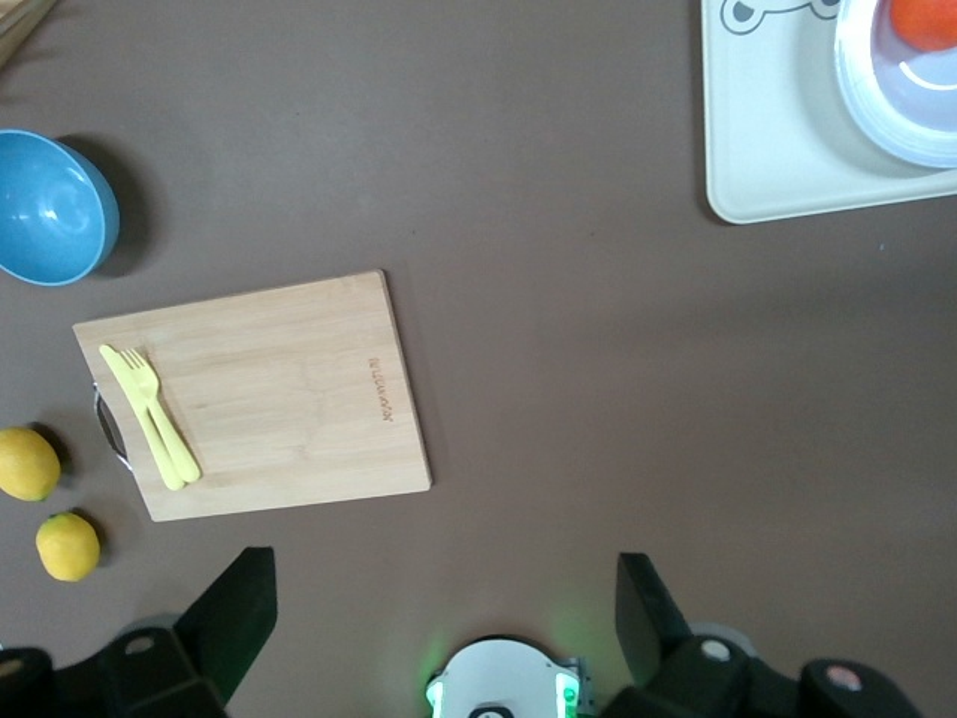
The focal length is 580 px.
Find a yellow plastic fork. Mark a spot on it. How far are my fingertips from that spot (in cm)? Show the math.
Where the fingertips would meet: pixel (446, 584), depth ≈ 16.4 cm
Yellow plastic fork: pixel (147, 382), depth ≈ 59.6 cm
Forward = object depth - fingertip depth = 59.6 - 16.4 = 43.2 cm
Right of the fingertips ≈ -33.8 cm
Down from the fingertips ≈ -4.5 cm
Total distance = √(forward² + right² + down²) = √(43.2² + (-33.8)² + (-4.5)²) = 55.0 cm
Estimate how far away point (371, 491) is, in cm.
62.8
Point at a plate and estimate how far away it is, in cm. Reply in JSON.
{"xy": [899, 89], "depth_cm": 48.1}
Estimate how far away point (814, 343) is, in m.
0.555
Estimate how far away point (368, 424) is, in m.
0.602
